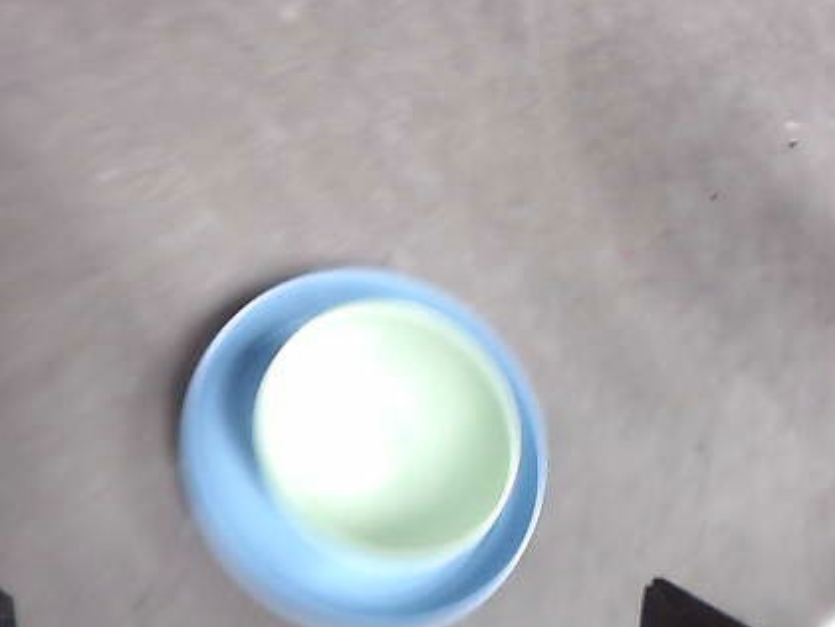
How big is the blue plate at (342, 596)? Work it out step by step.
Physical span: about 19.9 cm
Edge pixels: (230, 321), (495, 586)
Span in the image = sqrt((495 - 230)^2 + (586 - 321)^2) = 375 px
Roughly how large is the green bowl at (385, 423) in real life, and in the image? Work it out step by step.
Physical span: about 13.6 cm
Edge pixels: (267, 370), (510, 491)
Span in the image = sqrt((510 - 267)^2 + (491 - 370)^2) = 271 px
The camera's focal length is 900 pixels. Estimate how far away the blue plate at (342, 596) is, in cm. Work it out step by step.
Distance from the camera = focal length * physical span / span in the image = 900 * 19.9 / 375 = 47.8 cm
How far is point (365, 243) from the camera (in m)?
0.54
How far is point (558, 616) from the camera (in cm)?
50.4
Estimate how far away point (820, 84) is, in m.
0.68
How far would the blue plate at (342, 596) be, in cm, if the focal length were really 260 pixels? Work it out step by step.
Distance from the camera = focal length * physical span / span in the image = 260 * 19.9 / 375 = 13.8 cm
